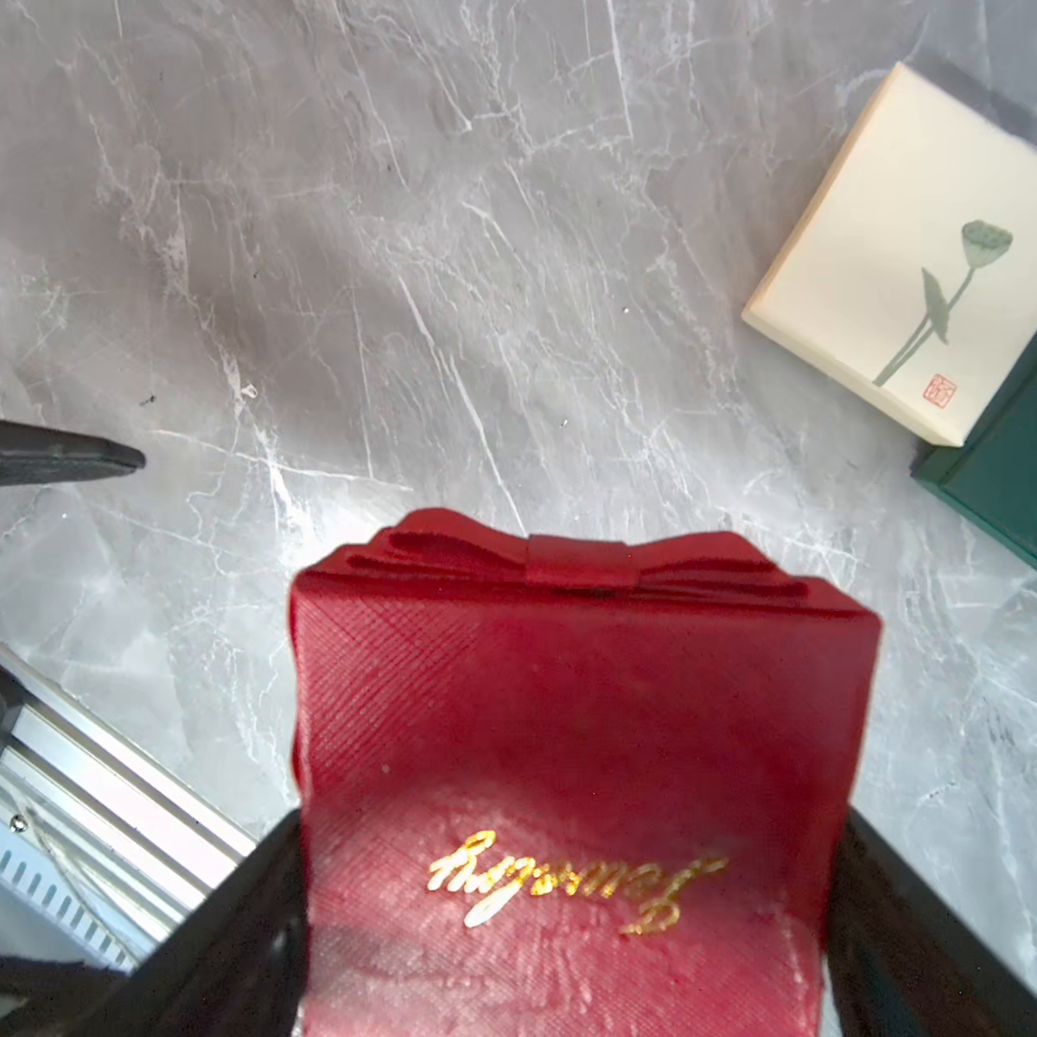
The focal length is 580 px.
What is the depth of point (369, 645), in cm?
8.0
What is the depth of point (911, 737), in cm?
26.1
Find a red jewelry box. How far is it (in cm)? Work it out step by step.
Pixel: (578, 743)
Edge pixels: (295, 773), (854, 773)
Size in pixels = 854 − 295 = 559 px
Physical size ≈ 8.0 cm
Distance from the camera = focal length × physical size / size in pixels = 580 × 8.0 / 559 = 8.3 cm
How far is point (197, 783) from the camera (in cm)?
31.8
